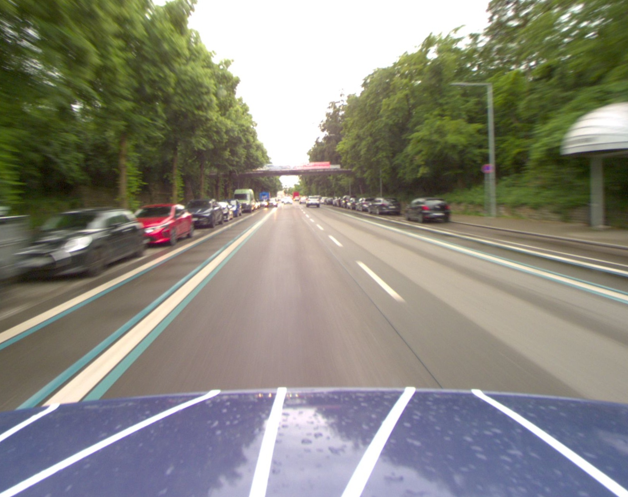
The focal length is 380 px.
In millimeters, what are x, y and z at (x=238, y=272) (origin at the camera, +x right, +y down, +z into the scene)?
(-1716, 508, 8494)

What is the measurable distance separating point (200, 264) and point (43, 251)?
352 cm

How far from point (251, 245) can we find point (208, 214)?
745 cm

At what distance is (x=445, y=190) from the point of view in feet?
121

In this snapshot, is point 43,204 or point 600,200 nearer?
point 600,200

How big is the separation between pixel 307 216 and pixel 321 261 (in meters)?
20.5

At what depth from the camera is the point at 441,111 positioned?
29.2m

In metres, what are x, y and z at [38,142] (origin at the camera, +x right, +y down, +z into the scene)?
(-14.16, -5.34, 17.78)

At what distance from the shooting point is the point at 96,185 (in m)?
24.4

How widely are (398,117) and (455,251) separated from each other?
25.1 m

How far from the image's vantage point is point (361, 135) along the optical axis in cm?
3695

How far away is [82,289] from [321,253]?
616 cm

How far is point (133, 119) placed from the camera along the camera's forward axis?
14.8 metres

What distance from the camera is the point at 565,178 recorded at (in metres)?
19.6

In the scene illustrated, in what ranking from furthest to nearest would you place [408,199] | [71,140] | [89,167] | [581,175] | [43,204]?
[408,199] → [89,167] → [71,140] → [43,204] → [581,175]

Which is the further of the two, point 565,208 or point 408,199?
point 408,199

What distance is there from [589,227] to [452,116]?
585 inches

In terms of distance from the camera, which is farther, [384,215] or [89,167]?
[384,215]

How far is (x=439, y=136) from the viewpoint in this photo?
26989 mm

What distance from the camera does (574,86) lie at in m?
22.8

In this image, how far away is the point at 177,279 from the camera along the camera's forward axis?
796 centimetres

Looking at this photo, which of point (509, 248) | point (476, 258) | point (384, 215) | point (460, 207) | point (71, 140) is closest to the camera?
point (476, 258)

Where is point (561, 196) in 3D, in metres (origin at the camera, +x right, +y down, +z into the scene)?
(12.49, -2.74, 20.27)
